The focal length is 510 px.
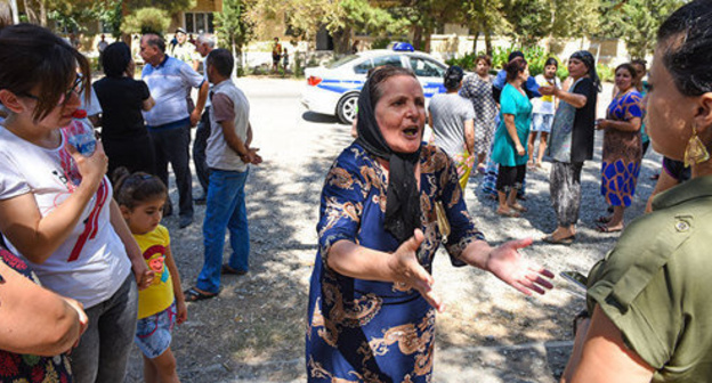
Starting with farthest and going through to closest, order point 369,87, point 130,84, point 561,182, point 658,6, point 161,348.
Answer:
point 658,6, point 561,182, point 130,84, point 161,348, point 369,87

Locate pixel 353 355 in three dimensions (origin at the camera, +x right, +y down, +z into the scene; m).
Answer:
(-0.01, 0.65, 2.04)

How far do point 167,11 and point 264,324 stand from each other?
1037 inches

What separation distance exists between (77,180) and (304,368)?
6.39ft

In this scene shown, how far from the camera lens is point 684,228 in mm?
1024

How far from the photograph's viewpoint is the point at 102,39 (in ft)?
93.7

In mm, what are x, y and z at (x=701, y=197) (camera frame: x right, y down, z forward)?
(727, 13, 1075)

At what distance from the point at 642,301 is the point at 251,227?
17.0ft

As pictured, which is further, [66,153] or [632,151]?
[632,151]

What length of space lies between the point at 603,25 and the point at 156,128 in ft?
122

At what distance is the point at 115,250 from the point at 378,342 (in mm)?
1177

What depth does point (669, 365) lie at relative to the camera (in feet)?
3.48

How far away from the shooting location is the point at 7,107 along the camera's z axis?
1778 millimetres

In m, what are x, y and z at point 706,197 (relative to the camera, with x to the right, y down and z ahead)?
(0.73, 0.01, 1.07)

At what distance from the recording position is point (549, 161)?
9273 mm

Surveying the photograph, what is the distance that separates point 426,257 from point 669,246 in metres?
1.18

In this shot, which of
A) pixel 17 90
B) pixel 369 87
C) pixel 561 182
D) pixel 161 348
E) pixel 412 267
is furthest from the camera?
pixel 561 182

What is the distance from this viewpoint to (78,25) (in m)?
34.2

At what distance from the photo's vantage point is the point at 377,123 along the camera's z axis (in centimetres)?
207

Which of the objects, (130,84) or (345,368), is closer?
(345,368)

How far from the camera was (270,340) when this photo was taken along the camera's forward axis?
369cm

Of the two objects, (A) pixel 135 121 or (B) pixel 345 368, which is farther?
(A) pixel 135 121

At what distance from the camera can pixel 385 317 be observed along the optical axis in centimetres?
202
